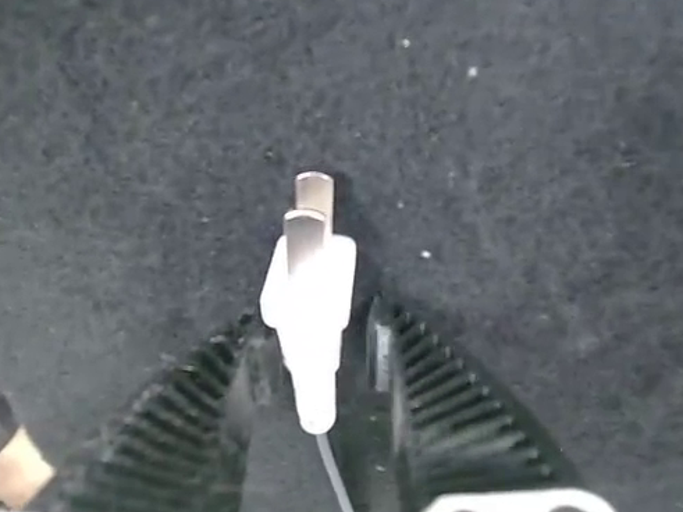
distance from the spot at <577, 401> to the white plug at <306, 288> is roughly 66 millimeters
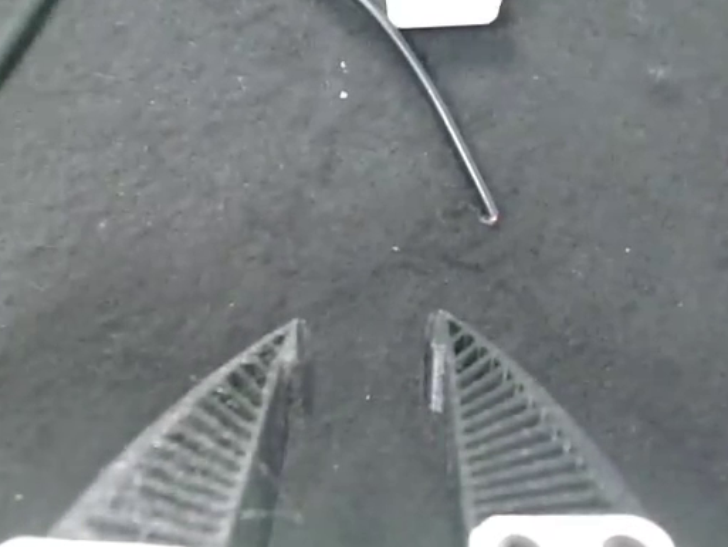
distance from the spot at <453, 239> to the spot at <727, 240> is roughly 69 millimeters
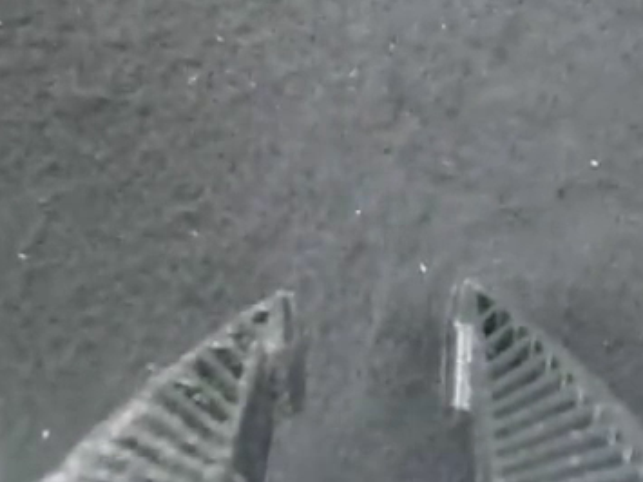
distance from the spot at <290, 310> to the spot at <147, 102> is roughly 57 millimeters
